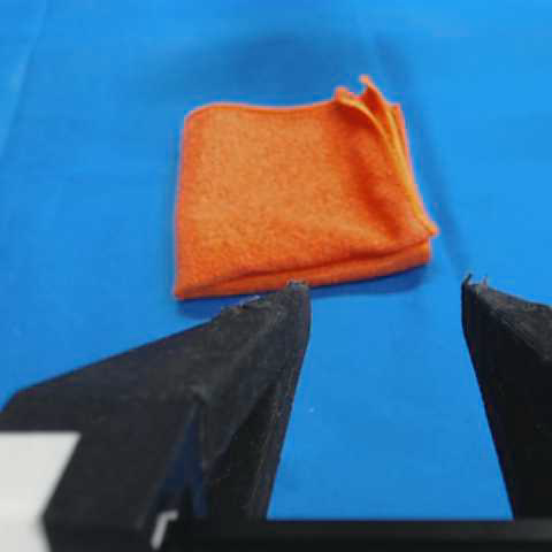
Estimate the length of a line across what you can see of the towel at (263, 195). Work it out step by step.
Real size ≈ 13.5 cm
Endpoints: (176, 211), (411, 169)
Size in the image = √((411 - 176)² + (211 - 169)²) = 239 px
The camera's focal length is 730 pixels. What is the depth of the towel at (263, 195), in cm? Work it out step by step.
Distance from the camera = focal length × real size / size in the image = 730 × 13.5 / 239 = 41.2 cm
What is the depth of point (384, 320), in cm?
37.2
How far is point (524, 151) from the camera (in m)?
0.455
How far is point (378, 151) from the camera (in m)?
0.426
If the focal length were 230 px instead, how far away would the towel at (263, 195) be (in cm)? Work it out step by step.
Distance from the camera = focal length × real size / size in the image = 230 × 13.5 / 239 = 13.0 cm
